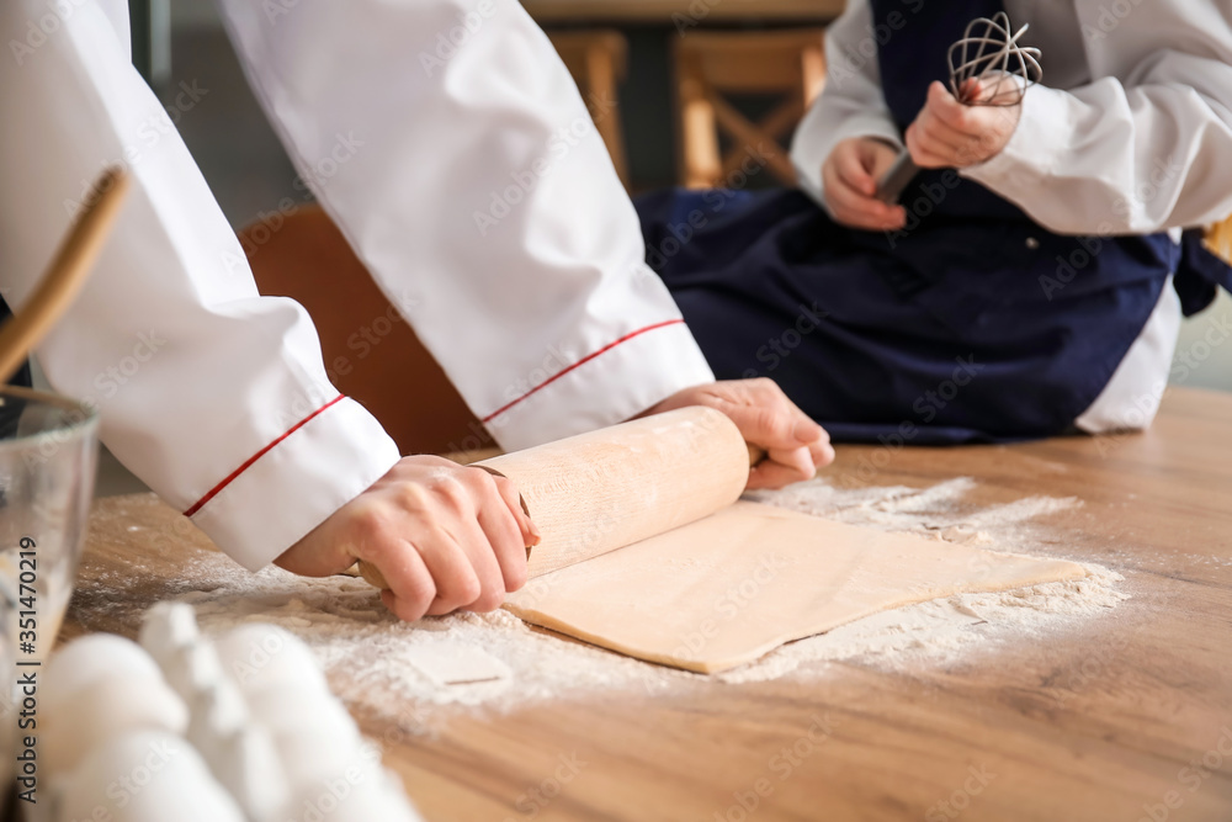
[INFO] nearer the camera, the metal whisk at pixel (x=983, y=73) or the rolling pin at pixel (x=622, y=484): The rolling pin.
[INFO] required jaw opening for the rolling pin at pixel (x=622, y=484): 6 cm.
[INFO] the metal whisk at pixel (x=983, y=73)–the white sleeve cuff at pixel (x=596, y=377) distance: 37 cm.
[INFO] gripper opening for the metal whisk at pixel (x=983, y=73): 6 cm.
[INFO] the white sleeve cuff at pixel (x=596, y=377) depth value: 103 cm.
